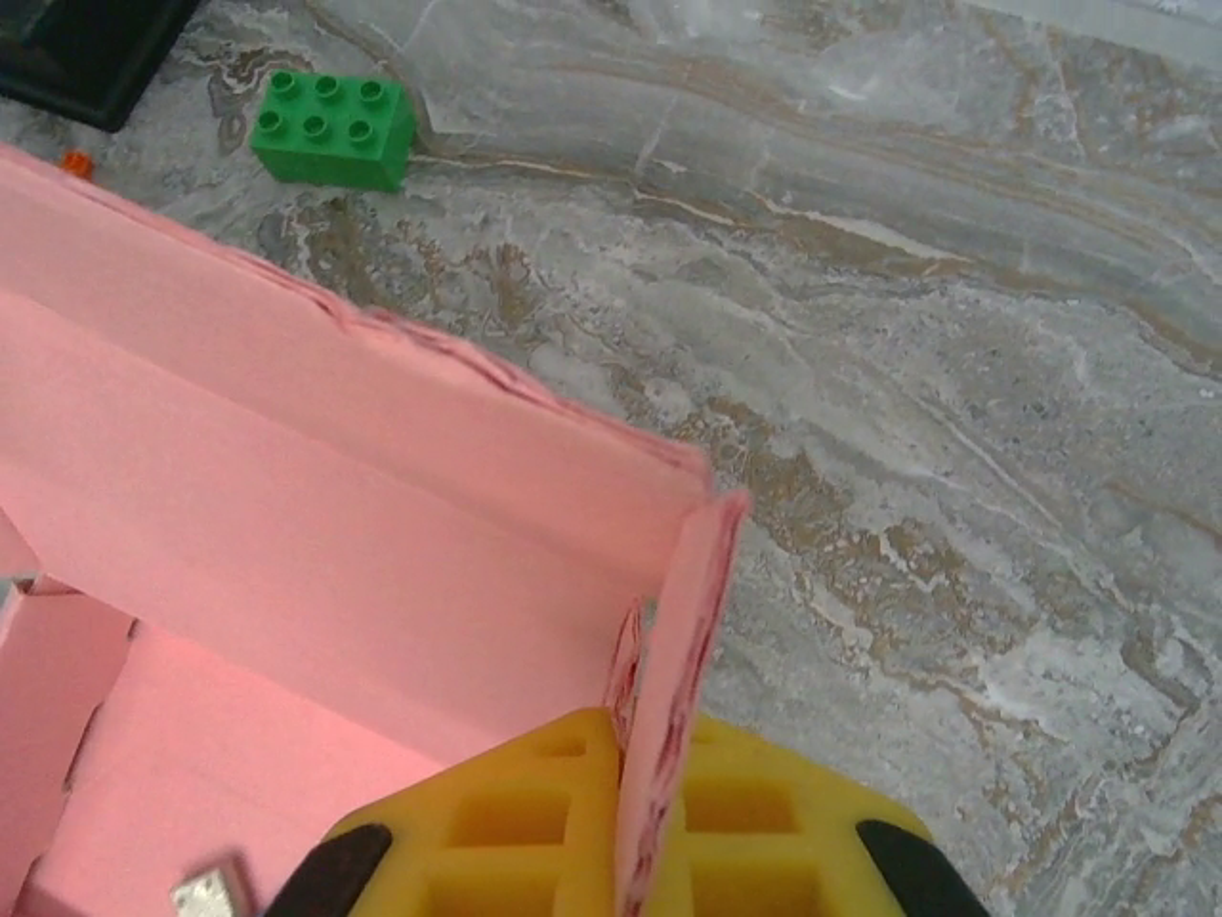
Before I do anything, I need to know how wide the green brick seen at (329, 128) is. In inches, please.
approximately 1.4in
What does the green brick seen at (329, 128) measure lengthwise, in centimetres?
approximately 5.2cm
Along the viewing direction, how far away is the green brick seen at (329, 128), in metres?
approximately 0.252m
